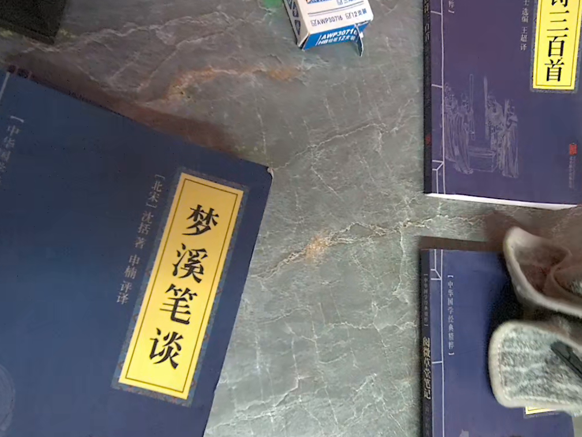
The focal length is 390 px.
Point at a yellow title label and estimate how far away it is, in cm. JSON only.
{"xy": [171, 327], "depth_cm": 17.5}
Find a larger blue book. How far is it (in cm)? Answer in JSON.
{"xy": [467, 293], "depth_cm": 26.4}
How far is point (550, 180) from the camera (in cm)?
28.9
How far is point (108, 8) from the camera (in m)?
0.200
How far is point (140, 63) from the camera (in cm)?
20.4
